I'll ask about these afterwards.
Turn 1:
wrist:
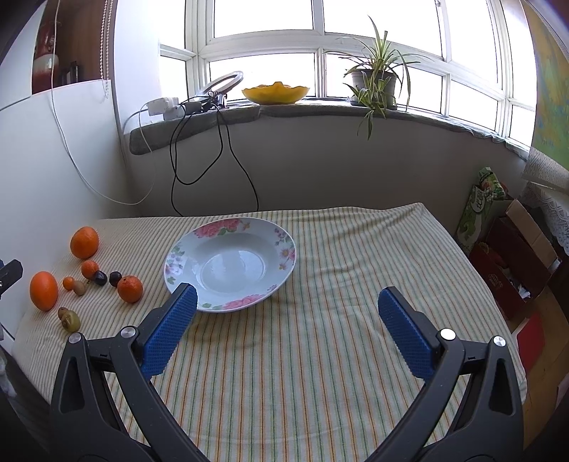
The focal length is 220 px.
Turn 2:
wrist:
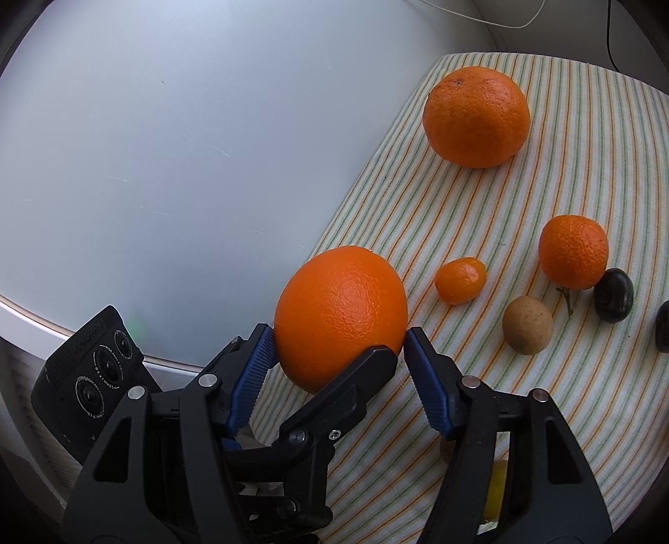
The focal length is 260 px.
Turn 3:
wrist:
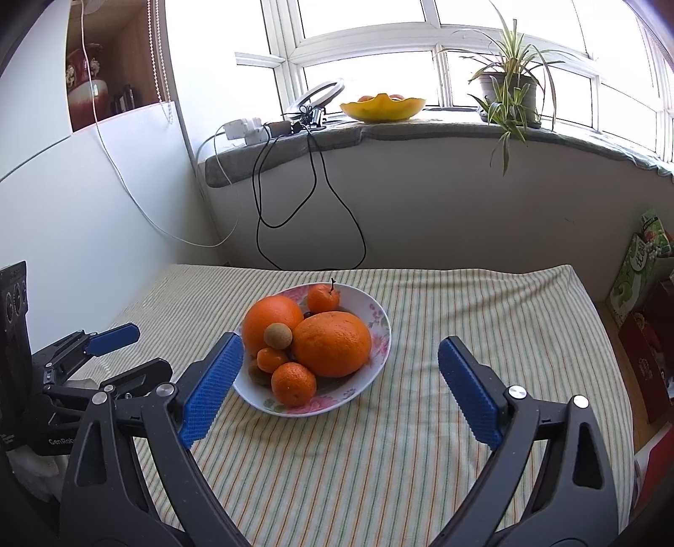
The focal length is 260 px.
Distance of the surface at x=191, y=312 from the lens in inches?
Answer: 14.8 in
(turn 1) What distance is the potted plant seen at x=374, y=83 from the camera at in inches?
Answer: 17.1 in
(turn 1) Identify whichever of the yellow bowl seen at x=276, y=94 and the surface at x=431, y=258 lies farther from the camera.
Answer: the yellow bowl seen at x=276, y=94
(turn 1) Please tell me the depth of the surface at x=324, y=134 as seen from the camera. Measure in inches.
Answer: 21.4 in
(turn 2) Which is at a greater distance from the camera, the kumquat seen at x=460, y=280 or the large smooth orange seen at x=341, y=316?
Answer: the kumquat
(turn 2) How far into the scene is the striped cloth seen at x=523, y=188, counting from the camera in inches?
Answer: 5.7 in
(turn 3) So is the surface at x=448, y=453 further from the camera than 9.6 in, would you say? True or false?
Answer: false
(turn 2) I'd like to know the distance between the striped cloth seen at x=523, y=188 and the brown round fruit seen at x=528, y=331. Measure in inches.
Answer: 4.3 in
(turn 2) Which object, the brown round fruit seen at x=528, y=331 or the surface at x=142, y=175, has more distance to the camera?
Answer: the surface at x=142, y=175
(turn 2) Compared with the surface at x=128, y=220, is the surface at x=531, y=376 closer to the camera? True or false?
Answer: true
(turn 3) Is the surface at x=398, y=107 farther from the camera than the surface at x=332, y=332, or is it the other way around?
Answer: the surface at x=398, y=107
